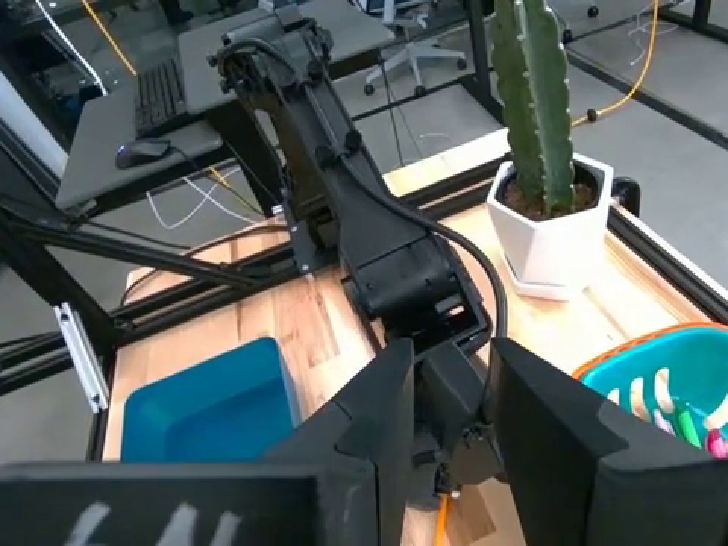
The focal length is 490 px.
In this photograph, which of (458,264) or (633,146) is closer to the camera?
(458,264)

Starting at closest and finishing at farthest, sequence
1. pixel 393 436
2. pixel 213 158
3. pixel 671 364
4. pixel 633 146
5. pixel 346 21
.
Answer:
pixel 393 436 → pixel 671 364 → pixel 213 158 → pixel 346 21 → pixel 633 146

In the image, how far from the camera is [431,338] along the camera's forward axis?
1.140ft

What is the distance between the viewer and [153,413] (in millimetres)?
611

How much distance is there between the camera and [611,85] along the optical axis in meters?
2.723

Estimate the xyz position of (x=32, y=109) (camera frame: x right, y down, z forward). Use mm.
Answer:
(-1988, -984, 3129)

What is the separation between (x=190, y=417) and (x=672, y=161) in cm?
228.5

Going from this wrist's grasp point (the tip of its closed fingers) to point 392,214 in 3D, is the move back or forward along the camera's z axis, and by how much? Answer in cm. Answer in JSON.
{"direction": "forward", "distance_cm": 24.2}

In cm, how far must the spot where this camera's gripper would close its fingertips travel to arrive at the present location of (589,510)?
5.1

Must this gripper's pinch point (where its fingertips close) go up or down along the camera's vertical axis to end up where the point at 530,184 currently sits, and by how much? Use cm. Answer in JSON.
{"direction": "up", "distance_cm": 11.9}

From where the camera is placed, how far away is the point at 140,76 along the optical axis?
4.748 ft

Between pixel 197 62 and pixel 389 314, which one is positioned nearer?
pixel 389 314

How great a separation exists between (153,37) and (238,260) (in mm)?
3438

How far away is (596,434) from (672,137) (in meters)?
2.687

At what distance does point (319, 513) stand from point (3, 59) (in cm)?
387.8

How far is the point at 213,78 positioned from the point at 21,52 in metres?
2.896

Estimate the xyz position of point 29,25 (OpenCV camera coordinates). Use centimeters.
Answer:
(-202.3, -150.8, 315.9)

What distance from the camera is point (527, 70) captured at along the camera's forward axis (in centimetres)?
43.9

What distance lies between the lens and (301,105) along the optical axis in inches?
14.52

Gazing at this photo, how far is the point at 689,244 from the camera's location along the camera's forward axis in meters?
1.733

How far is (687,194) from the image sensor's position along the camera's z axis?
192.2 cm

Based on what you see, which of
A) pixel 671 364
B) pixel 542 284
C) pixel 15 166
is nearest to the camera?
pixel 671 364

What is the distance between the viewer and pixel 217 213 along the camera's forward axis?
8.801ft

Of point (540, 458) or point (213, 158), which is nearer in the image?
point (540, 458)

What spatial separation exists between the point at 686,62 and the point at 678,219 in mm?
1439

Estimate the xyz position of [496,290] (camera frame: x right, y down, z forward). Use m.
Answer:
(0.095, 0.012, 0.344)

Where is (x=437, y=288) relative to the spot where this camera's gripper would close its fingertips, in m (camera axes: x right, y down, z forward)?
(0.031, -0.008, 0.228)
